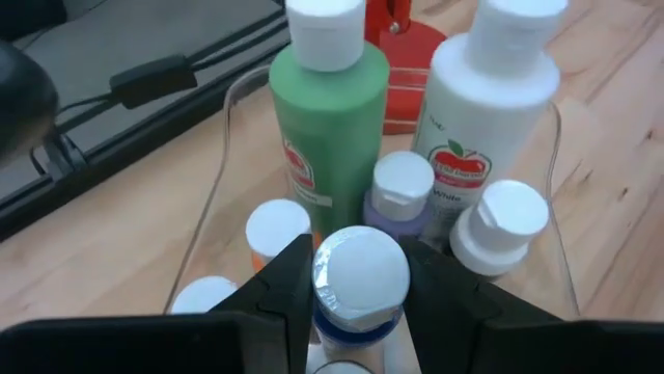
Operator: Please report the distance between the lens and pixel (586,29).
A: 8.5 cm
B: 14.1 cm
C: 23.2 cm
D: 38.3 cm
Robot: D
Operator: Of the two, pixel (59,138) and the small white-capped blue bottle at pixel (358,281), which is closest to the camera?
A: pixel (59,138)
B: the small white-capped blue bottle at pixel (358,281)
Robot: B
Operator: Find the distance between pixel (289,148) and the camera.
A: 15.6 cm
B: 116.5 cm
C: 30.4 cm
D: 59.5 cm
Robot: A
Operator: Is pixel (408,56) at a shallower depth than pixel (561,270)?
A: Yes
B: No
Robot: B
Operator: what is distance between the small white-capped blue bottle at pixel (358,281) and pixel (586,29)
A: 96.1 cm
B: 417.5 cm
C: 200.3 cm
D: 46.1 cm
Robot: D
